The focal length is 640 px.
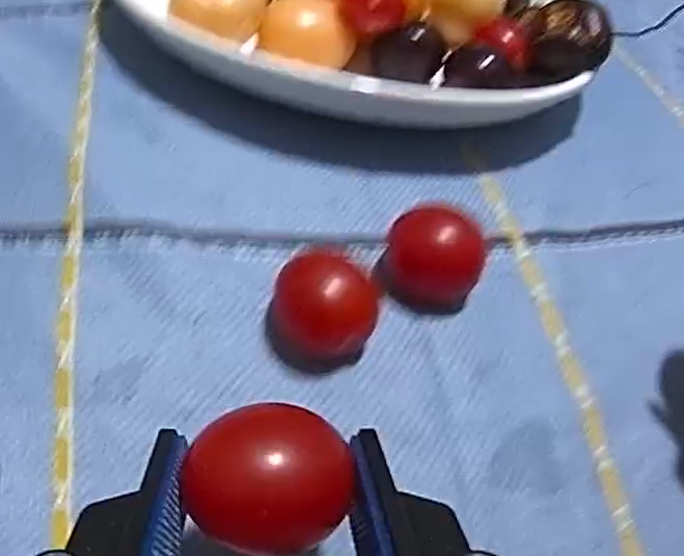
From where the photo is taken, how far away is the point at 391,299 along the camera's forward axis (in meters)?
0.204

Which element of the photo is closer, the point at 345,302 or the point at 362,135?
the point at 345,302

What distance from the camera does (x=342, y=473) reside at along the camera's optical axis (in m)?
0.108

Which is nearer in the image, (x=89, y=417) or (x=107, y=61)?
(x=89, y=417)

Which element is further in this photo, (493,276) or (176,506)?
(493,276)

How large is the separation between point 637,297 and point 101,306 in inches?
7.59

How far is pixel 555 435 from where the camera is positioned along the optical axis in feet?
0.604

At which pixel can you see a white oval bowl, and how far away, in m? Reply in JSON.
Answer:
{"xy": [169, 15], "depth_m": 0.229}

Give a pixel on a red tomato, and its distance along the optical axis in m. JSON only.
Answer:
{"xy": [268, 479], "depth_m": 0.100}

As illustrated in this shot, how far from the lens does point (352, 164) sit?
0.796ft

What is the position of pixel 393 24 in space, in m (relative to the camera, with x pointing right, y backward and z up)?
(0.023, -0.248, 0.104)

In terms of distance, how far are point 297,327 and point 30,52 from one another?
196mm

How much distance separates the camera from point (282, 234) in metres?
0.213

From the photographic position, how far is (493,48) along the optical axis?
256 mm

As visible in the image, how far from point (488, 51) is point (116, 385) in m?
0.198

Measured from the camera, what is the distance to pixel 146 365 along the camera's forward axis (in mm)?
173

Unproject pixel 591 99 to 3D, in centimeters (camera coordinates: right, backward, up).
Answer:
(13.5, -31.6, 9.5)

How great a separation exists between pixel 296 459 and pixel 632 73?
13.62 inches

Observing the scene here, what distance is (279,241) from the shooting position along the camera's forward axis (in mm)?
211
